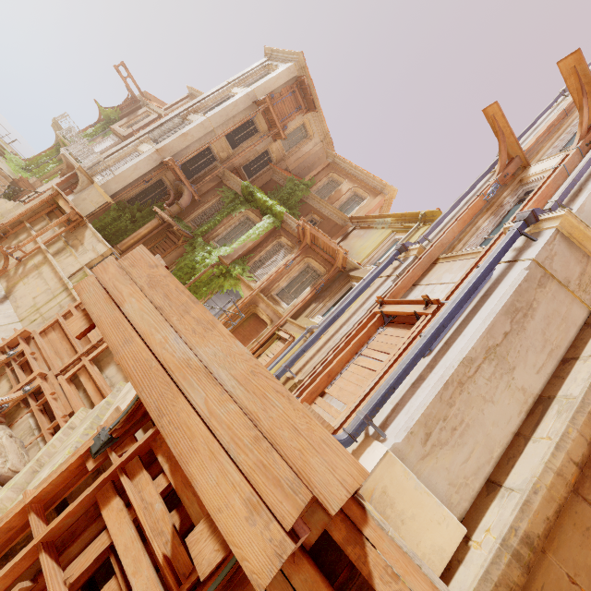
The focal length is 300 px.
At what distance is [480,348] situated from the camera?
141 inches

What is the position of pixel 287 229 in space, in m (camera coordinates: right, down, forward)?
(-0.45, -3.81, 17.06)

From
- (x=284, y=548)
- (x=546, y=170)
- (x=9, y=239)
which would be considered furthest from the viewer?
(x=9, y=239)

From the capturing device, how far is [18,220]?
11742 mm

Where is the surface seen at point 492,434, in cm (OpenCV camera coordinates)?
(221, 156, 332)

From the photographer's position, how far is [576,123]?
27.1 ft

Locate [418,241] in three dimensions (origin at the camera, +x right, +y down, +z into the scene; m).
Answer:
(2.98, -1.30, 7.13)

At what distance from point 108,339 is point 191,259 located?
50.0ft

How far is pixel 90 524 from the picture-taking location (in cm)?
273

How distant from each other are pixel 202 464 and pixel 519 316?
161 inches

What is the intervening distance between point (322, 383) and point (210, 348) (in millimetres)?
3929

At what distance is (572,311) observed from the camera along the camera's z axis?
12.8 feet

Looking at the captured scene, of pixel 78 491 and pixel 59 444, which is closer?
pixel 78 491

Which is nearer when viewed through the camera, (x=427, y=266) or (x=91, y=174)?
(x=427, y=266)

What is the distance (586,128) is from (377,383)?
6.87 metres

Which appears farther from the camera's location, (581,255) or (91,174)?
(91,174)

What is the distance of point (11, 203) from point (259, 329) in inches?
470

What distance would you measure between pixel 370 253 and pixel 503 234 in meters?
10.8

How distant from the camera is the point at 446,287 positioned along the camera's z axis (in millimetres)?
5477

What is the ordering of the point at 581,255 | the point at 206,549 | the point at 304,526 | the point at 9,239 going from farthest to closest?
the point at 9,239, the point at 581,255, the point at 304,526, the point at 206,549

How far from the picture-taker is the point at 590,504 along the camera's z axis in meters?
3.03

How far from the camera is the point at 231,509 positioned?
1.29m

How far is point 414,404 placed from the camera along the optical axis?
3387mm
